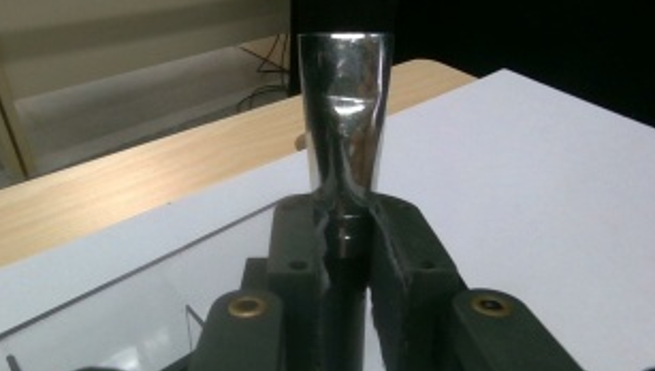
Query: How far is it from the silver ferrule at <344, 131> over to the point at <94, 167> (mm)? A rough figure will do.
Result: roughly 306 millimetres
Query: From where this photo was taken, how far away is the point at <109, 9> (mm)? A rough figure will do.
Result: roughly 1247 millimetres
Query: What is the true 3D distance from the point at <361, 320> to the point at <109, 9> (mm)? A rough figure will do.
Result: roughly 1399 millimetres
